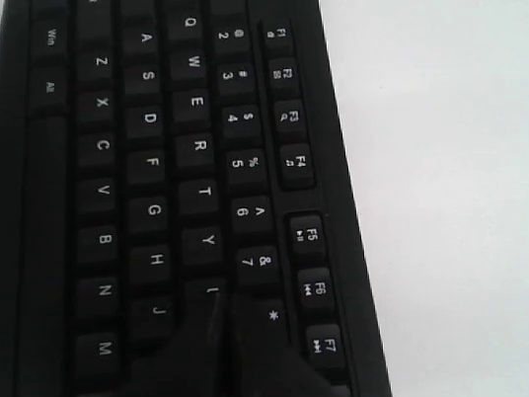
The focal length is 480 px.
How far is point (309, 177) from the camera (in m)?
0.178
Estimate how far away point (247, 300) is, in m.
0.111
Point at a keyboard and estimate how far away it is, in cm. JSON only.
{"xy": [164, 173], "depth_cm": 18.2}
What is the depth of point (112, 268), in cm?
17.3
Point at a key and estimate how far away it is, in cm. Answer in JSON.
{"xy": [96, 293], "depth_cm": 17.0}
